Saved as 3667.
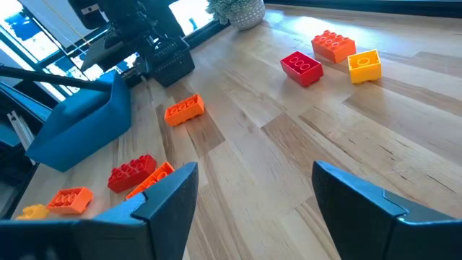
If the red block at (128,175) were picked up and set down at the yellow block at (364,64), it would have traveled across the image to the right.
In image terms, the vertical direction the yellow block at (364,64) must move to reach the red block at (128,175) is down.
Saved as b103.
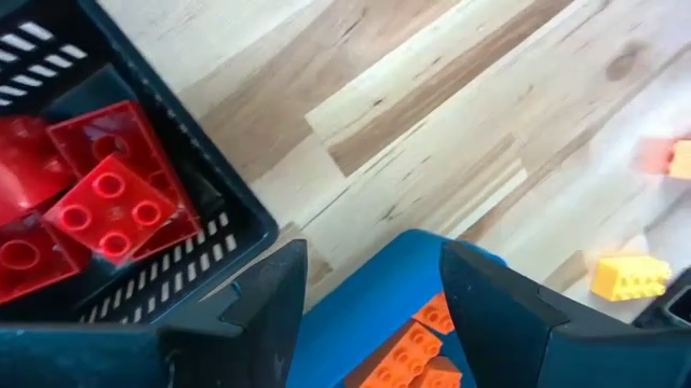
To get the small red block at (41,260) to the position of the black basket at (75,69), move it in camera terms 1.4 cm to the right, 8.2 cm up and 0.0 cm forward.
